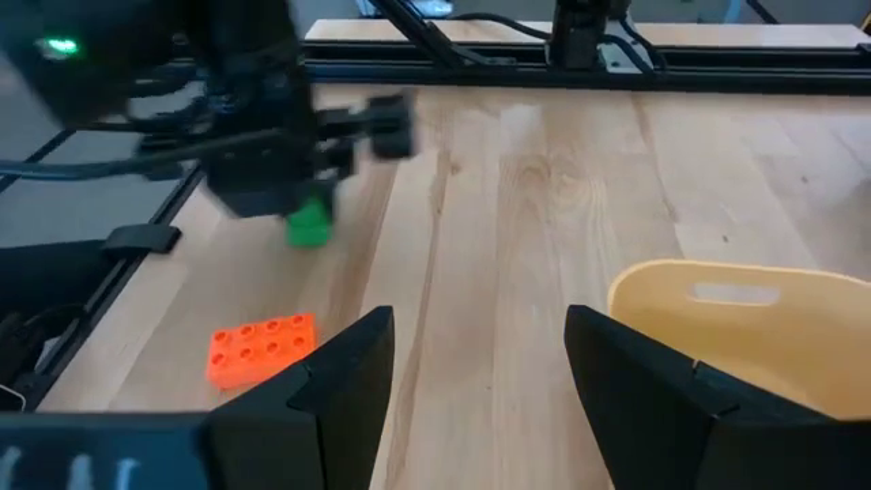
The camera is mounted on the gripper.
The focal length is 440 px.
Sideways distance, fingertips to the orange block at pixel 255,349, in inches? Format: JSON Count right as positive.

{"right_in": -4.7}

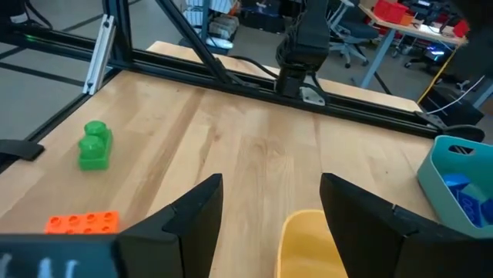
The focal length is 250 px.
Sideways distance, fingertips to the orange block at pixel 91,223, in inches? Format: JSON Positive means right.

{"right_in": -6.6}

